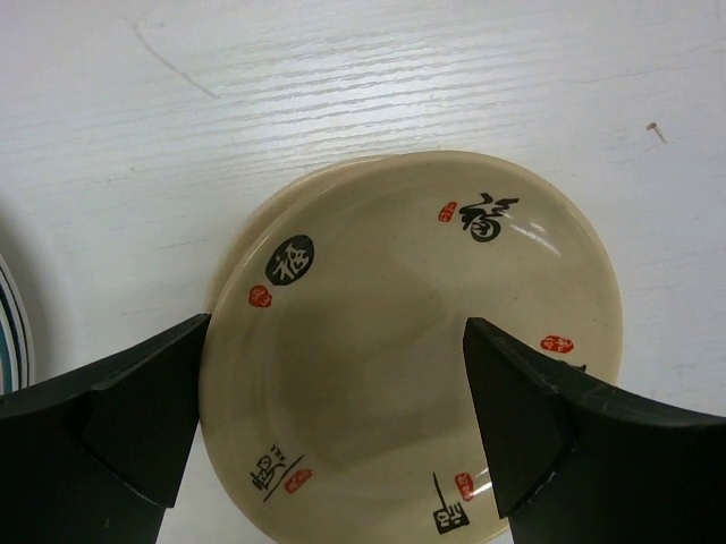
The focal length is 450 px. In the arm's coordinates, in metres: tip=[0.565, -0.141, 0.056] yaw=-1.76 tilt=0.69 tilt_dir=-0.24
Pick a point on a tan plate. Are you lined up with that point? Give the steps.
Tan plate: pixel (342, 433)
Going straight down, the gripper lands at: (338, 324)
Offset right in the image ≈ 0.001 m
Offset up in the image ≈ -0.041 m
Image right, in the arm's axes = (cos(yaw), sin(yaw)) = (cos(-1.76), sin(-1.76)) = (-0.188, -0.982)
Image up, in the arm's axes = (-sin(yaw), cos(yaw)) = (0.982, -0.188)
Move = offset right × image right + offset up × image up = 0.001 × (-0.188, -0.982) + (-0.041) × (0.982, -0.188) = (-0.040, 0.007) m
New position = tip + move = (0.565, -0.141) + (-0.040, 0.007) = (0.525, -0.134) m
Length of the move = √((-0.040)² + 0.007²) = 0.041 m
Lined up (within 0.02 m)? 0.041 ≥ 0.02, so no
